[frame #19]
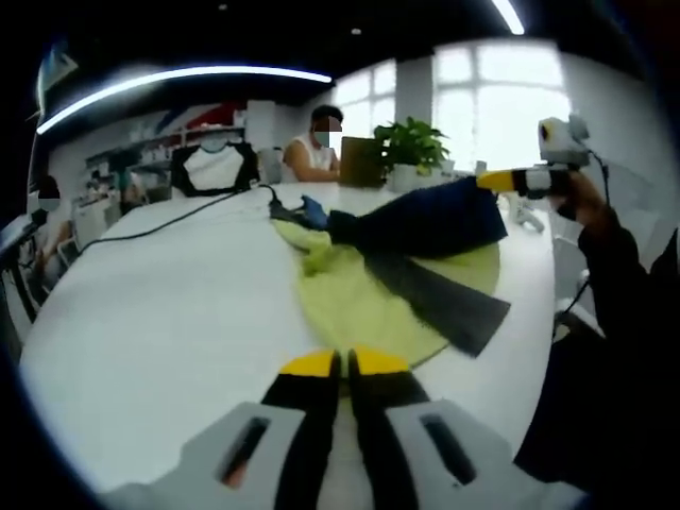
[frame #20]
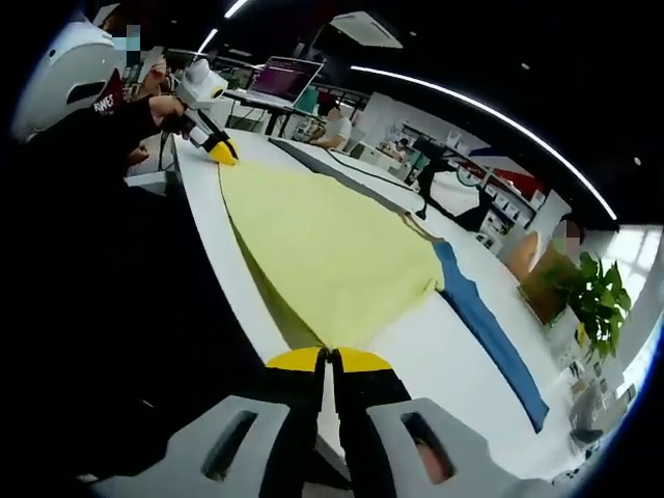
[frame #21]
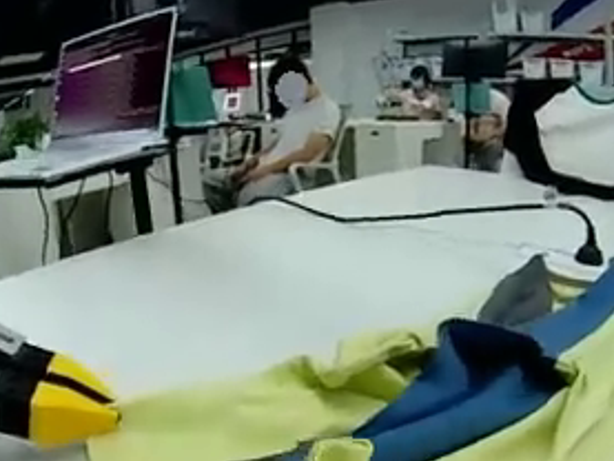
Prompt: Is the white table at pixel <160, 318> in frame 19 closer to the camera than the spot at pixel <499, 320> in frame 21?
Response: yes

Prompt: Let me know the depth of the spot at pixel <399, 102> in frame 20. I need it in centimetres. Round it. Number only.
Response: 507

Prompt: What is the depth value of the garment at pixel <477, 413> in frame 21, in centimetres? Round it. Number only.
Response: 20

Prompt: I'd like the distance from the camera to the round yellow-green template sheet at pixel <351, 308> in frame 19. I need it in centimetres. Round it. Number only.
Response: 17

